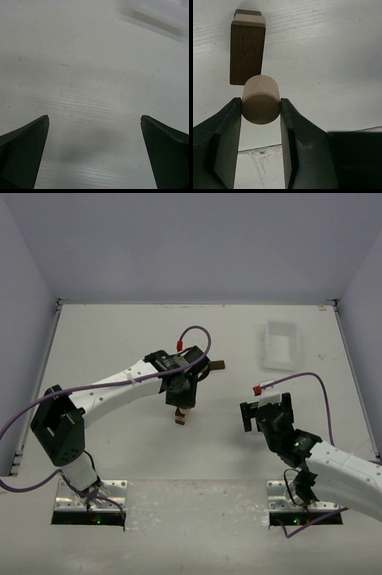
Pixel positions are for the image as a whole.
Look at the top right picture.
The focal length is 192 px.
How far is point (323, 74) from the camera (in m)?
0.28
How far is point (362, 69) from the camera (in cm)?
28.5
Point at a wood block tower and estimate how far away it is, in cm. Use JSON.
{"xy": [247, 53], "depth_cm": 17.4}
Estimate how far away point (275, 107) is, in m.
0.14
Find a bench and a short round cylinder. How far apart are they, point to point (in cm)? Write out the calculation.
Bench: at (345, 34), depth: about 25.6 cm
Short round cylinder: at (261, 92), depth: about 13.5 cm
Gap in the image plane: about 12.8 cm
Depth gap = 25.6 - 13.5 = 12.1 cm
Distance = sqrt(gap in the image plane^2 + depth gap^2) = sqrt(12.8^2 + 12.1^2) = 17.6 cm
